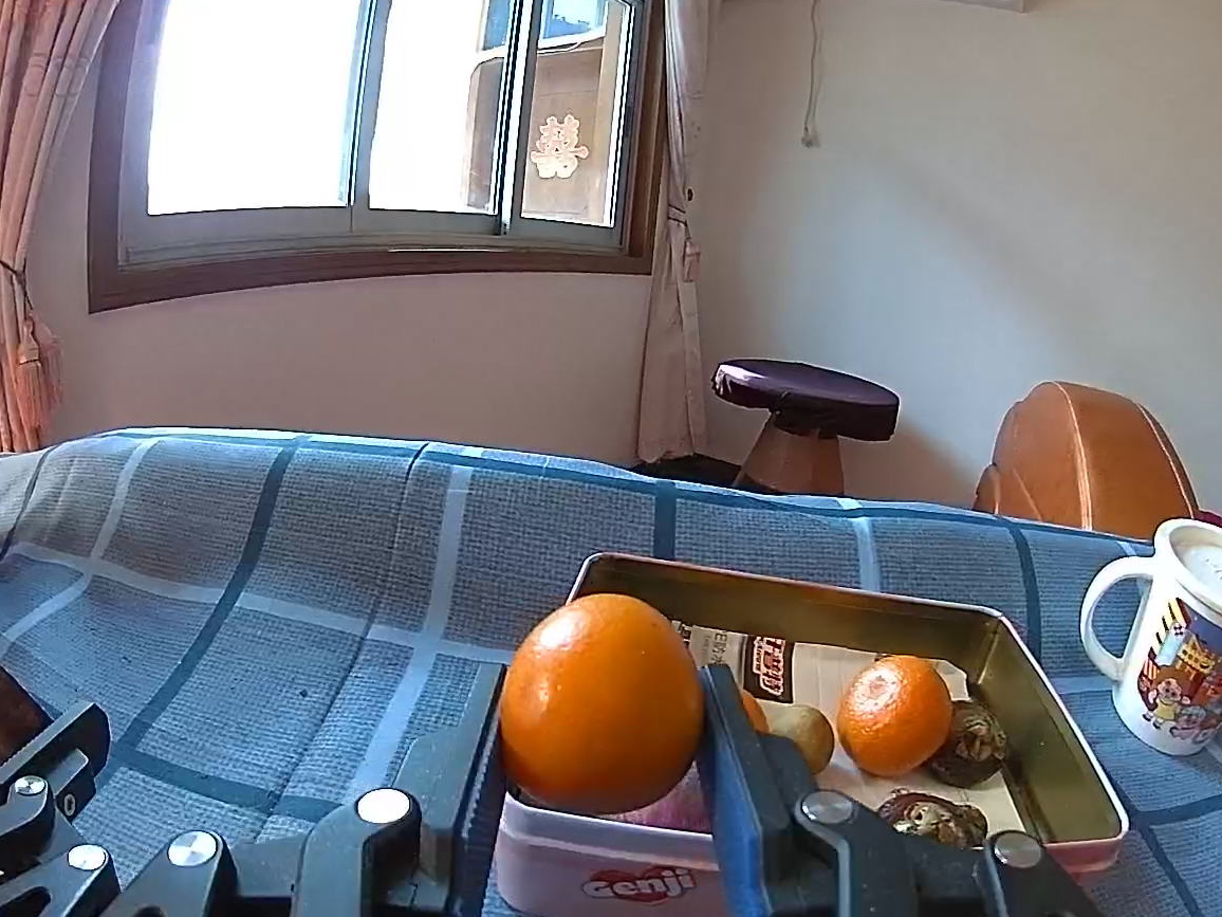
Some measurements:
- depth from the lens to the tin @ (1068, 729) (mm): 185
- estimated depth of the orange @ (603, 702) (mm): 95
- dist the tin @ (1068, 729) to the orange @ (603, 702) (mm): 203
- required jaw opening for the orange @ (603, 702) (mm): 32
